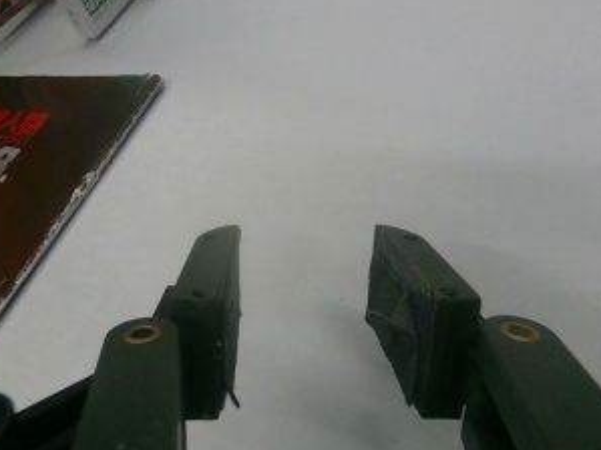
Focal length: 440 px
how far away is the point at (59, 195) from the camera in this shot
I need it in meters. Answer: Close to 0.195 meters.
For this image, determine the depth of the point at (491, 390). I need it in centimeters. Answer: Roughly 6.4 centimeters from the viewpoint.
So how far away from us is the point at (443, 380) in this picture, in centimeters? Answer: Somewhere near 7.4 centimeters.
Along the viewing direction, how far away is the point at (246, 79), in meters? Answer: The point at (246, 79) sits about 0.211 meters away.
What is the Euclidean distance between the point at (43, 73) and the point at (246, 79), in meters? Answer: Approximately 0.162 meters.
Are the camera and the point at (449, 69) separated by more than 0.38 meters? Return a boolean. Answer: false
